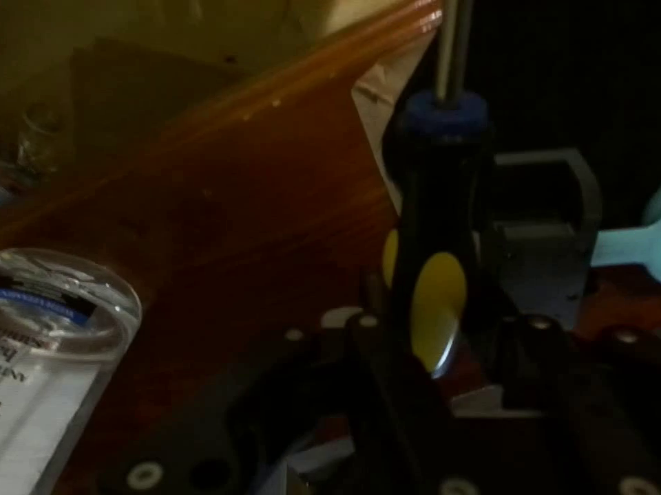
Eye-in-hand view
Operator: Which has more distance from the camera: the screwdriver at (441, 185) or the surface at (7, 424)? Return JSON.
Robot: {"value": "surface at (7, 424)"}
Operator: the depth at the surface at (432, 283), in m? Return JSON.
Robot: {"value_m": 0.150}
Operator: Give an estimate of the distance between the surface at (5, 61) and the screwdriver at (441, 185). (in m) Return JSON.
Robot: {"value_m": 0.417}
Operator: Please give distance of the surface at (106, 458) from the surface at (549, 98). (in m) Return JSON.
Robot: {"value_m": 0.415}
